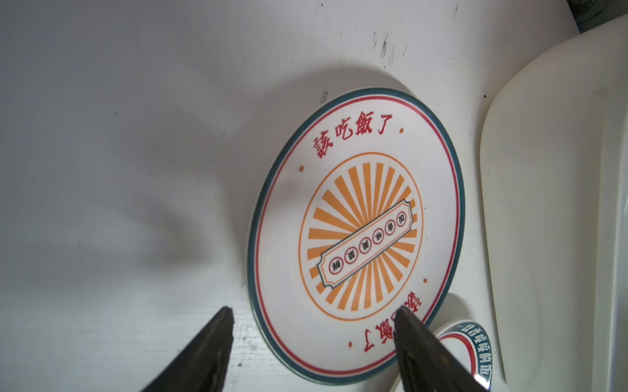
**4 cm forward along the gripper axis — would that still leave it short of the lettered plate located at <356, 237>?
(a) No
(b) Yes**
b

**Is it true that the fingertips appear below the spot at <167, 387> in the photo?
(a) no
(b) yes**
a

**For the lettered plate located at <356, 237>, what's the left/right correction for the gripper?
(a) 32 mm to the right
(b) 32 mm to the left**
a

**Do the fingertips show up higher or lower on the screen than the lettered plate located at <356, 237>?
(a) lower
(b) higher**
a

